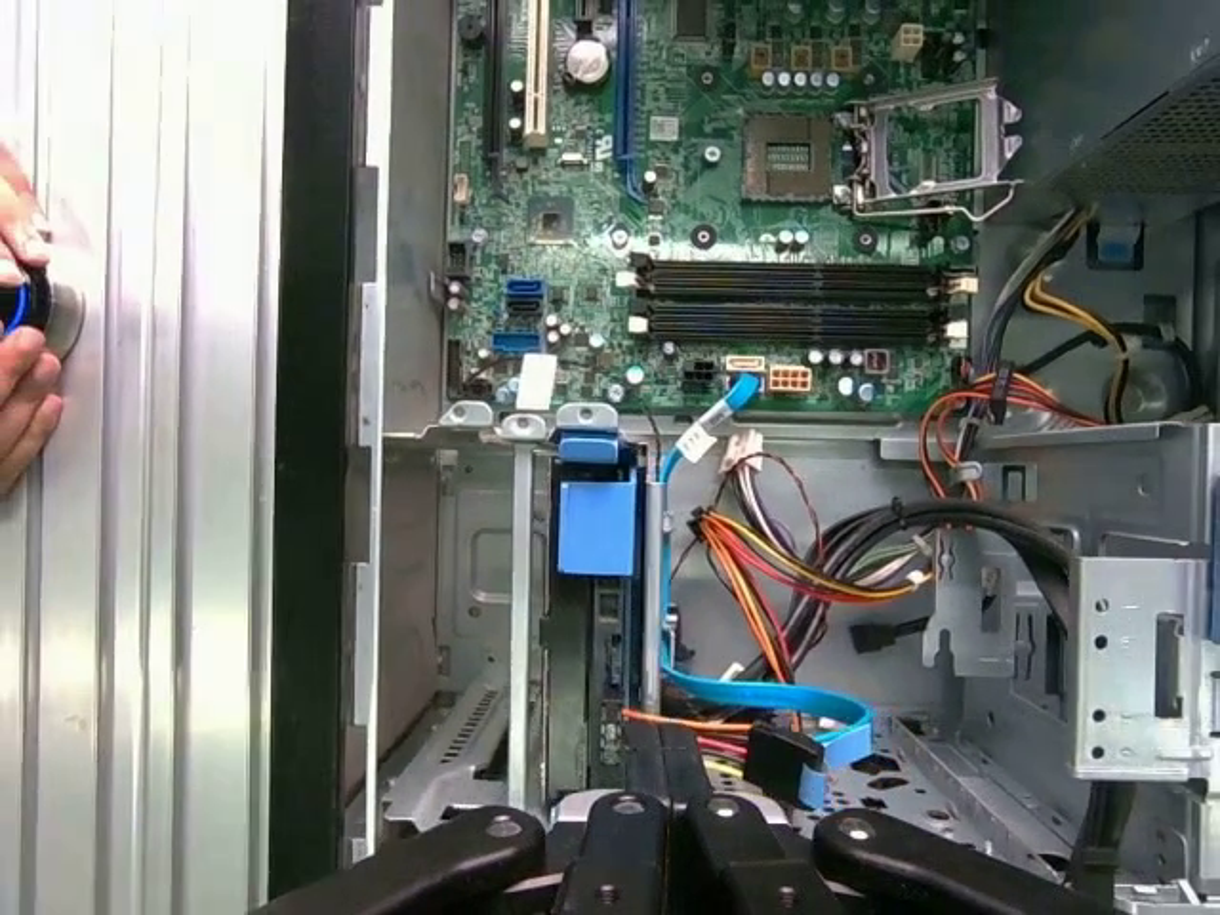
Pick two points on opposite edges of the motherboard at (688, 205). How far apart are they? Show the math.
Actual size ≈ 23.3 cm
Endpoints: (451, 203), (969, 208)
Size in pixels = √((969 - 451)² + (208 - 203)²) = 518 px
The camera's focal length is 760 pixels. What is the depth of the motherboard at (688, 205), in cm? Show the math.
Depth = focal length × actual size / size in pixels = 760 × 23.3 / 518 = 34.2 cm
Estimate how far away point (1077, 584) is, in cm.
20.3
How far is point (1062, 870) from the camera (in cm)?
22.9
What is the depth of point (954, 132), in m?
0.344
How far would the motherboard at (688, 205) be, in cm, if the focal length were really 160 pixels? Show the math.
Depth = focal length × actual size / size in pixels = 160 × 23.3 / 518 = 7.2 cm
